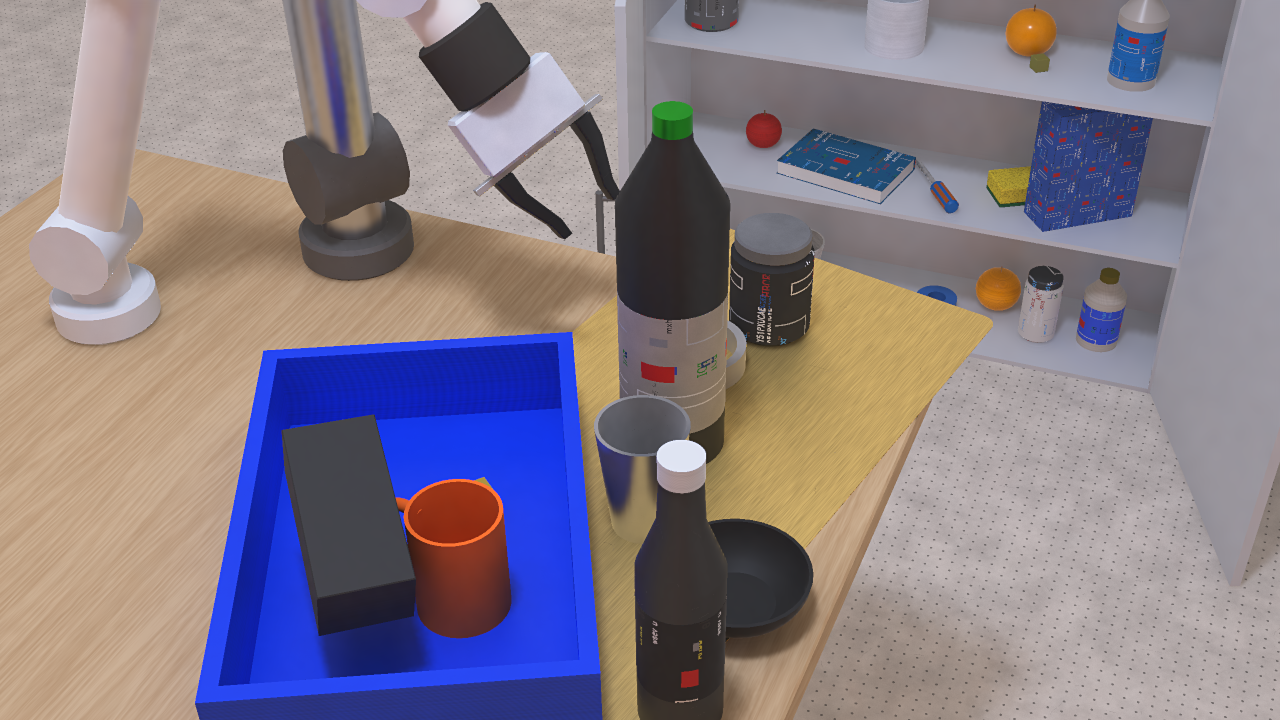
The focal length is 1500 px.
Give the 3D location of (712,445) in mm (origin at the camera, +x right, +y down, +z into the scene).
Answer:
(60, 71, 1248)

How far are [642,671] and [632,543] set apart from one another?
0.617 ft

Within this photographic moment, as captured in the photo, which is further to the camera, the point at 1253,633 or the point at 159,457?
the point at 1253,633

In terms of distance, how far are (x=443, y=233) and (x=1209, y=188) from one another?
1.191 m

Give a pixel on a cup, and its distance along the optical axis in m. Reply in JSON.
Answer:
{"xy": [631, 471], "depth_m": 1.123}

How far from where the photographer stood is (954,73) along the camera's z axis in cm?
226.4

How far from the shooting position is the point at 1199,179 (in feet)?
7.178

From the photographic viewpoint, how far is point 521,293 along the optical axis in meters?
1.460

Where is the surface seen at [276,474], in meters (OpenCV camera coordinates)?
(-0.295, 0.093, 1.219)

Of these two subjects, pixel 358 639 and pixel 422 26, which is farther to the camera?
pixel 422 26

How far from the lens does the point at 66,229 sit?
133.0cm

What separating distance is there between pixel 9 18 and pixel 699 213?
3.077 m

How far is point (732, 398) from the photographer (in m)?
1.324

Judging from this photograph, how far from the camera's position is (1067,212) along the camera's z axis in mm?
2344

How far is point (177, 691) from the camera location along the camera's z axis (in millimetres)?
1067

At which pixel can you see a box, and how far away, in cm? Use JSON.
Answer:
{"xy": [348, 524], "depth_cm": 102.8}

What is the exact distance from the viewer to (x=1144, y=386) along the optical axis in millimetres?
2428

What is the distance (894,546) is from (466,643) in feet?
3.836

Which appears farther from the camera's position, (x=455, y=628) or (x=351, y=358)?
(x=351, y=358)
